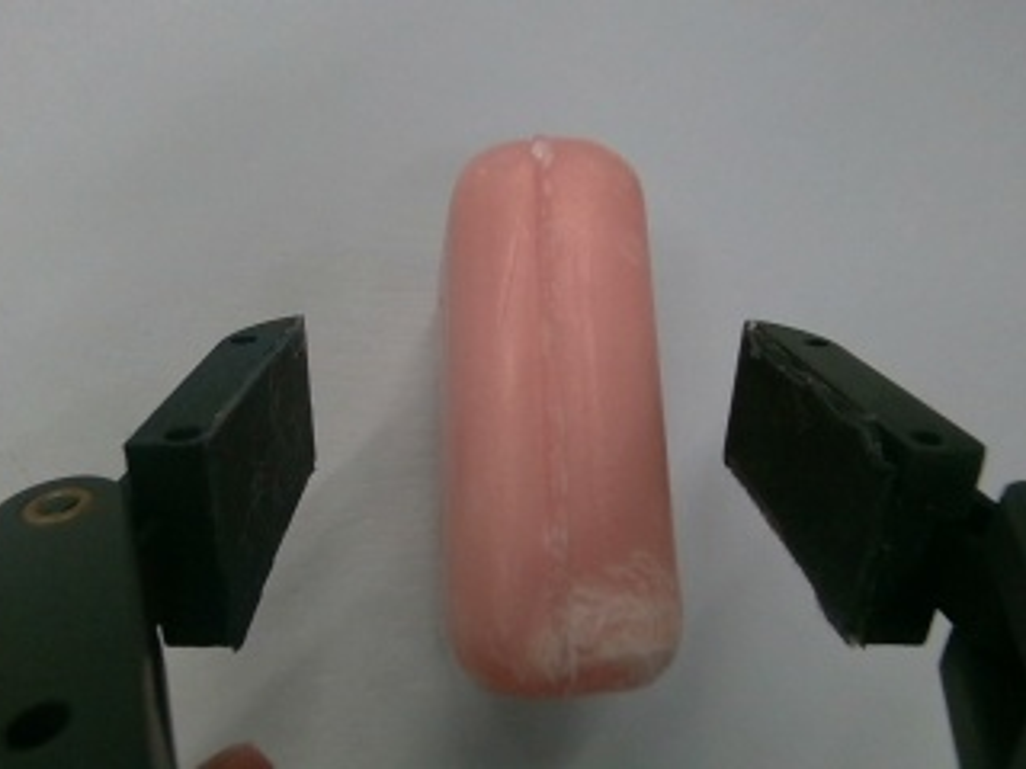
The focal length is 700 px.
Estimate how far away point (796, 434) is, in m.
0.091
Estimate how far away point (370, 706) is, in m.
0.126
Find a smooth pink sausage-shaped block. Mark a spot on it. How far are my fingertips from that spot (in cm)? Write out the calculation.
Where the fingertips would meet: pixel (508, 354), depth ≈ 10.8 cm
Smooth pink sausage-shaped block: pixel (559, 546), depth ≈ 8.3 cm
Forward = object depth - fingertip depth = 8.3 - 10.8 = -2.5 cm
Right of the fingertips ≈ 0.5 cm
Down from the fingertips ≈ 2.4 cm
Straight-line distance = √(forward² + right² + down²) = √((-2.5)² + 0.5² + 2.4²) = 3.5 cm
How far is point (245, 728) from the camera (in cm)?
12.3
